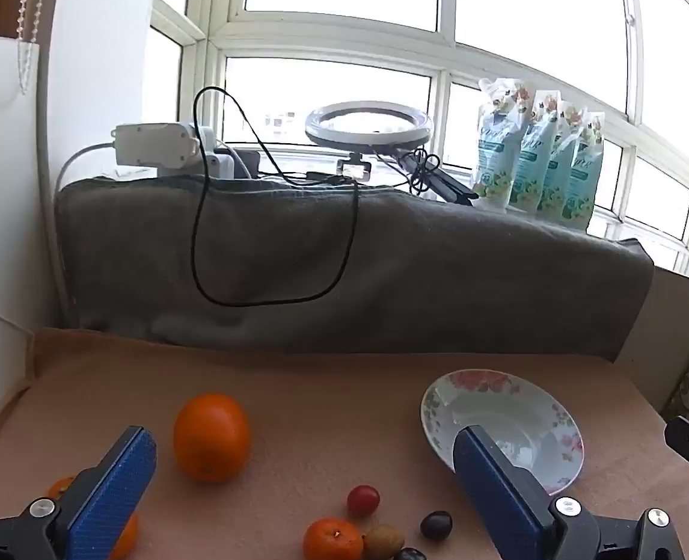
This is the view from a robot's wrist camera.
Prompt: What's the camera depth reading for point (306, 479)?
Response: Roughly 26.7 centimetres

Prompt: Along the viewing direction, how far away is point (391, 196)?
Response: Roughly 37.9 centimetres

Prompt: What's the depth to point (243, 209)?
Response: Roughly 33.7 centimetres

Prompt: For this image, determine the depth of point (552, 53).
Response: Roughly 101.2 centimetres

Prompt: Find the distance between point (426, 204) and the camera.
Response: Roughly 38.5 centimetres

